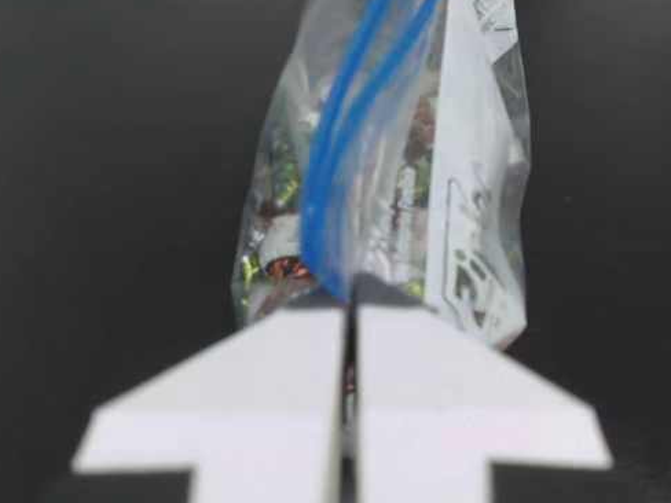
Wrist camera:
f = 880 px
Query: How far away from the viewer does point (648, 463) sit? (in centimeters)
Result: about 27.7 centimeters
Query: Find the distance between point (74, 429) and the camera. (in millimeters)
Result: about 262 millimeters
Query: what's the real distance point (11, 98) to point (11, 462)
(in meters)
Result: about 0.143 meters
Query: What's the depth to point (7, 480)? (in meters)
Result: about 0.253 meters
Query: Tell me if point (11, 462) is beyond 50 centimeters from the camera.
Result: no
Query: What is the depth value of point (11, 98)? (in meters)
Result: about 0.330 meters
